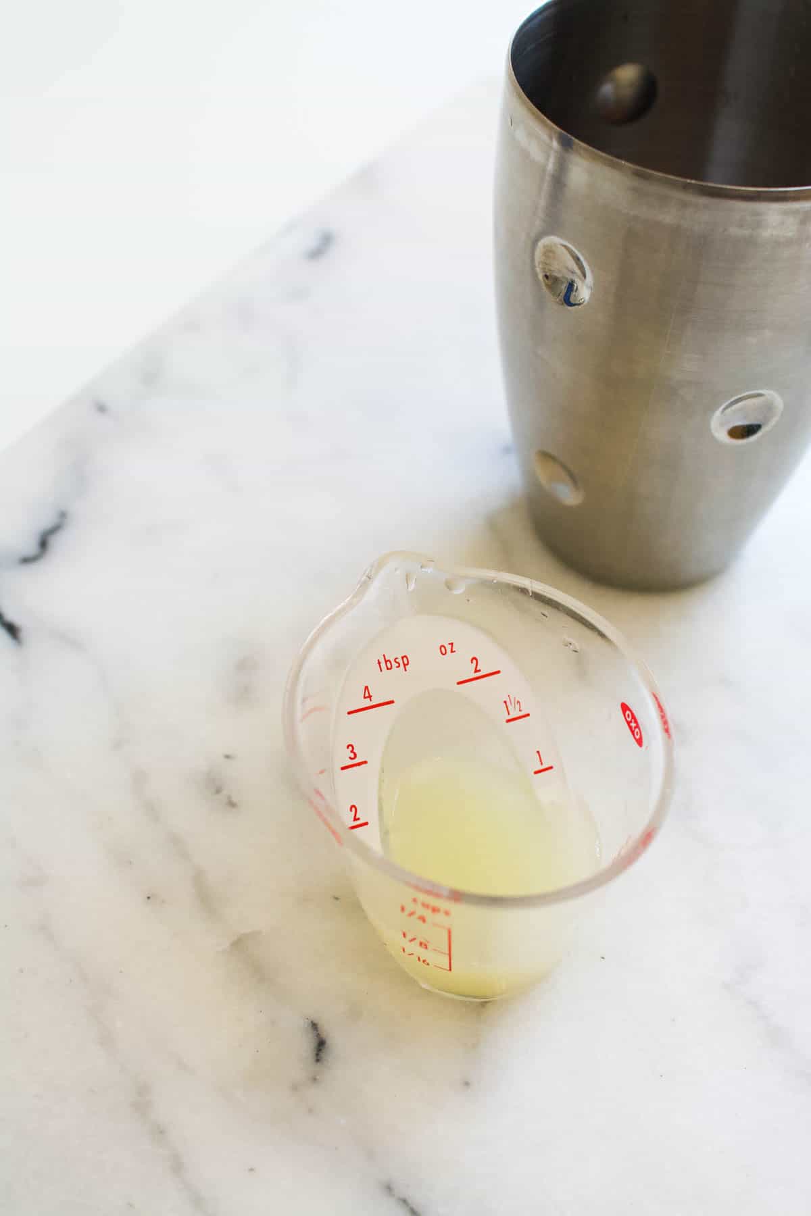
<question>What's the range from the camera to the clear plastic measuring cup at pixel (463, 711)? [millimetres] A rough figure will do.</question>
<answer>338 mm.</answer>
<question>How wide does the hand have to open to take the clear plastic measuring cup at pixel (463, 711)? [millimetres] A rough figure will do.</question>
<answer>63 mm.</answer>
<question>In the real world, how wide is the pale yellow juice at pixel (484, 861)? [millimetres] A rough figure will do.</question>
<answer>41 mm.</answer>
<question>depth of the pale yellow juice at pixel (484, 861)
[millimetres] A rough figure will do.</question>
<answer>317 mm.</answer>
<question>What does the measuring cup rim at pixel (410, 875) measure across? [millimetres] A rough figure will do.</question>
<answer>62 mm.</answer>
